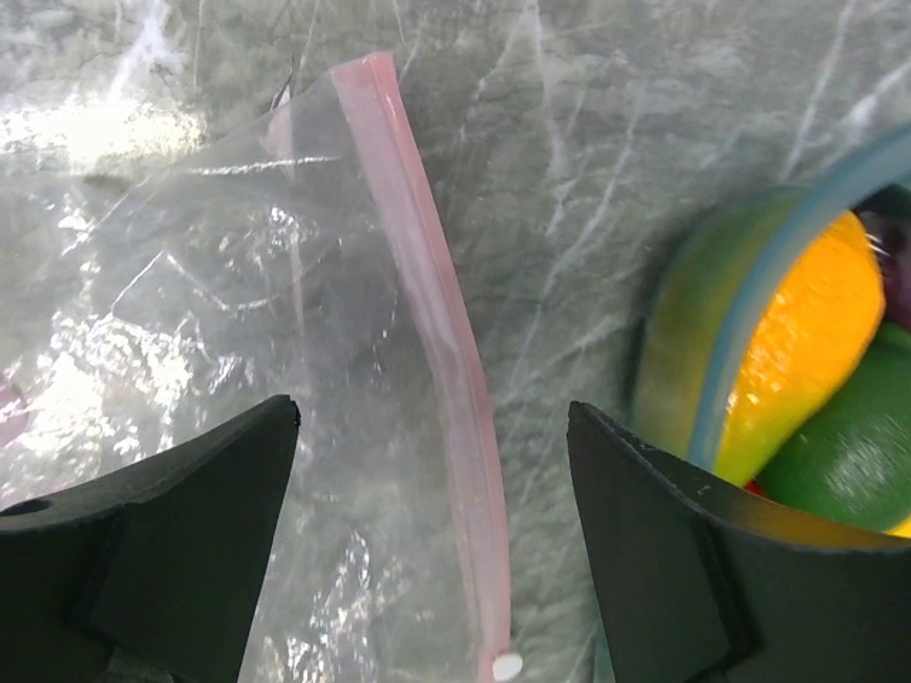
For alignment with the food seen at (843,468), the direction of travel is right.
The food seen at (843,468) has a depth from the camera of 20.0 cm.
